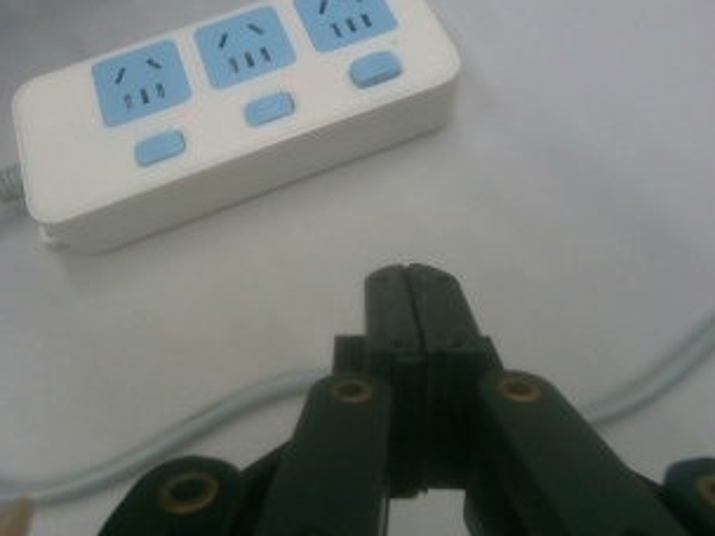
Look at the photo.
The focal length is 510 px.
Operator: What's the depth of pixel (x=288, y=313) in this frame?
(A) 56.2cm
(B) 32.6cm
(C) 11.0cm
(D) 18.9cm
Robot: D
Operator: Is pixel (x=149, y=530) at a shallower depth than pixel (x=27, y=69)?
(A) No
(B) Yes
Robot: B
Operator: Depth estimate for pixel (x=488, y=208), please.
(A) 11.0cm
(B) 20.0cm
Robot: B
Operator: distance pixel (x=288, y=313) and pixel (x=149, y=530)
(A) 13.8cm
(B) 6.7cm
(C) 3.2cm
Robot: A
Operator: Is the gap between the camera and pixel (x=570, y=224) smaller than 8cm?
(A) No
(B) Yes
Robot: A
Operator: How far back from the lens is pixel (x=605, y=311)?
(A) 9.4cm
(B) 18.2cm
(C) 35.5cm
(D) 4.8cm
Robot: B
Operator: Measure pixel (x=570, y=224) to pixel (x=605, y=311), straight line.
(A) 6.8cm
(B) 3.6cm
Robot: B
